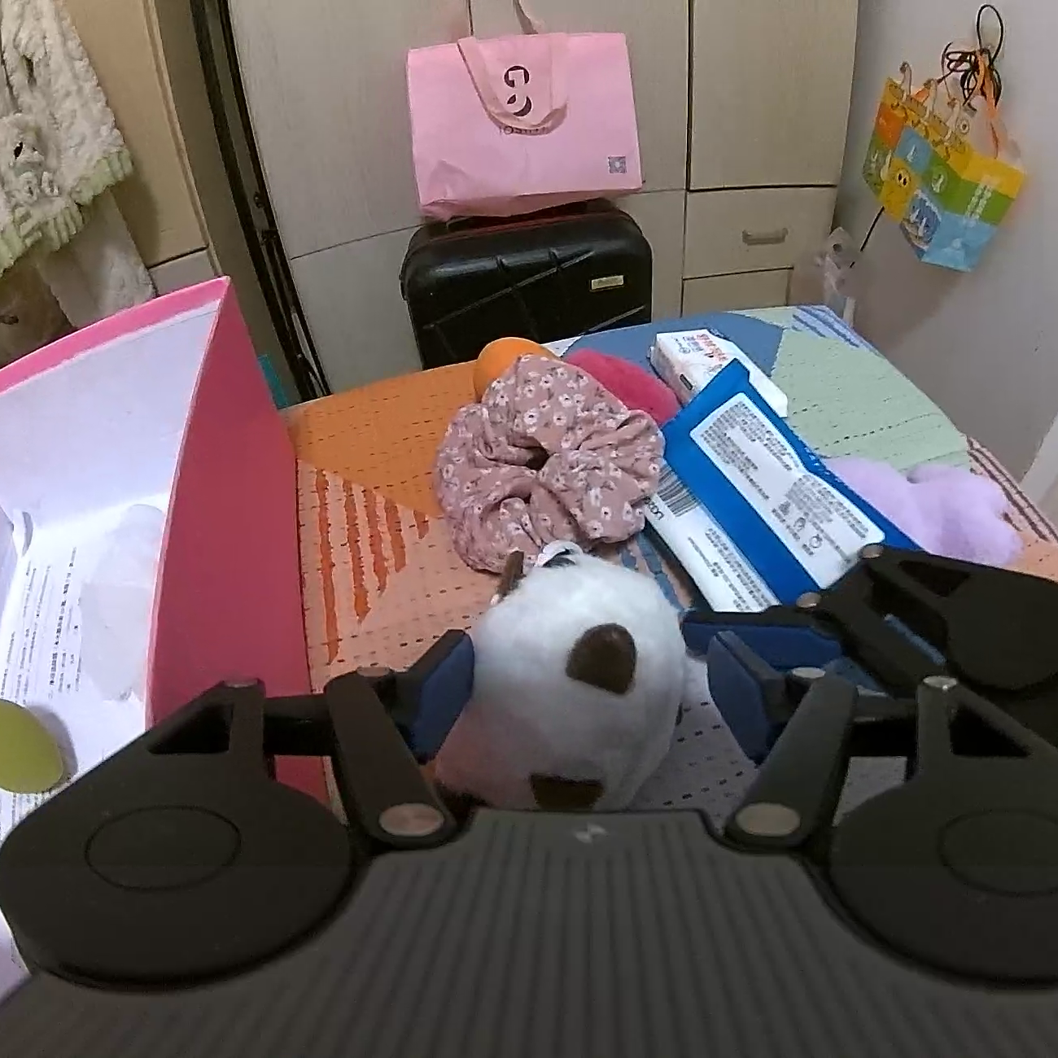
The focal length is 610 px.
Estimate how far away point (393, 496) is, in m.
0.28
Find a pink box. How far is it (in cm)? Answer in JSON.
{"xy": [146, 413], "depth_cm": 23.9}
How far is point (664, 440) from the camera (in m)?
0.25
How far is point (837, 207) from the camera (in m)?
1.06
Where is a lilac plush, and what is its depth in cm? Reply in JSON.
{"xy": [946, 509], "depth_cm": 21.1}
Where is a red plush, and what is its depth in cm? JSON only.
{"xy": [626, 380], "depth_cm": 25.8}
